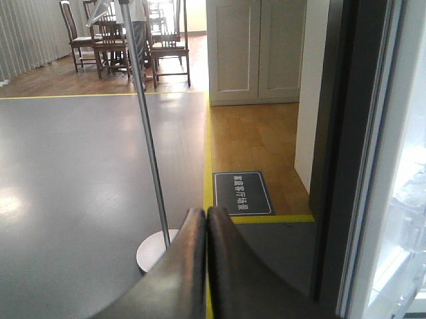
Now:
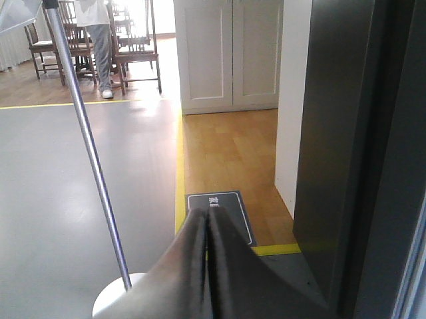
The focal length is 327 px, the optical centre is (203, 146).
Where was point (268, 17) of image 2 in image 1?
[294, 15]
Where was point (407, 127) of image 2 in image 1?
[360, 66]
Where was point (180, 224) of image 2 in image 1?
[208, 196]
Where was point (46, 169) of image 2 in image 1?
[90, 148]
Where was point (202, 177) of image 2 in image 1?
[228, 159]
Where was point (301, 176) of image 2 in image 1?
[317, 153]
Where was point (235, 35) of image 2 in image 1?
[262, 32]
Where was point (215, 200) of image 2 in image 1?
[239, 178]
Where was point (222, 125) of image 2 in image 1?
[247, 116]
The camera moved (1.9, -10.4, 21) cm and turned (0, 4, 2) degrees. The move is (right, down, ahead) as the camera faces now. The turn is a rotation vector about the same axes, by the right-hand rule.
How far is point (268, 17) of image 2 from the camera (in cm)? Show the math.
In image 1: (294, 15)
Lens distortion: small
Corrected for the turn = (294, 15) rotated by (0, -4, -2) degrees = (265, 14)
Shift in x = 265 - 268 = -3 px, too small to triangulate
Depth ≈ 269.5 cm
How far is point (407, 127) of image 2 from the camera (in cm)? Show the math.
In image 1: (360, 66)
Lens distortion: small
Corrected for the turn = (360, 66) rotated by (0, -4, -2) degrees = (330, 64)
Shift in x = 330 - 407 = -77 px
Pixels from centre = 330 - 203 = 127 px
Depth = (focal length · move right - pixels from centre · move ahead) / shift = (327 · 1.9 - 127 · 21) / (-77) = (621.3 - 2667) / (-77) = -2045.7 / (-77) = 26.6 cm
